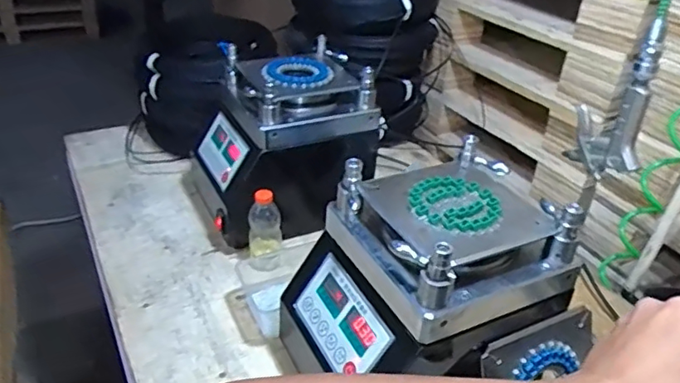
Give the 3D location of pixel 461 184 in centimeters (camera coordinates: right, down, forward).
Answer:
(14.6, -0.8, 67.5)

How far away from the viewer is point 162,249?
967mm

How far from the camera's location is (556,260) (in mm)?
622

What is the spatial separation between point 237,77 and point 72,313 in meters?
1.36

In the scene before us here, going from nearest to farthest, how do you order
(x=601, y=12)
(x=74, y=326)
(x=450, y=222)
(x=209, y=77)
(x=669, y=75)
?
(x=450, y=222)
(x=669, y=75)
(x=601, y=12)
(x=209, y=77)
(x=74, y=326)

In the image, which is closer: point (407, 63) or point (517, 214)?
point (517, 214)

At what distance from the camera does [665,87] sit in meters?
0.91

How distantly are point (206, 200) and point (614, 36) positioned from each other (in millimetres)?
818

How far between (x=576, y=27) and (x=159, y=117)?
866mm

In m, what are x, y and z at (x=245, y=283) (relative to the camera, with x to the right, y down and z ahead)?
(-0.155, 0.149, 0.917)

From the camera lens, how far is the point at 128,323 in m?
0.84

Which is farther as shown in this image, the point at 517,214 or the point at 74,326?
the point at 74,326

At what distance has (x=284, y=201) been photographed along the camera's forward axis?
1024 millimetres

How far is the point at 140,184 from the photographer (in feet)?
3.79

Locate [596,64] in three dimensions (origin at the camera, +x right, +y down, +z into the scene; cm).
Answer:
(48.2, -23.9, 105.7)

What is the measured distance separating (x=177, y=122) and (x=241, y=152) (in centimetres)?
34.0

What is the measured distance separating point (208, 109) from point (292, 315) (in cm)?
58.9

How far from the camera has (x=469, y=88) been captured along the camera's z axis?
146.8 centimetres

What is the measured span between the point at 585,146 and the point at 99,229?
2.670 feet

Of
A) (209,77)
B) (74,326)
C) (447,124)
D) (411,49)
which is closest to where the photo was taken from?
(209,77)

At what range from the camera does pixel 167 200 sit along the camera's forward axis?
3.582 ft

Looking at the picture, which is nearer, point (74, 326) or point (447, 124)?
point (447, 124)

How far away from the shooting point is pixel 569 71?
1.10 meters
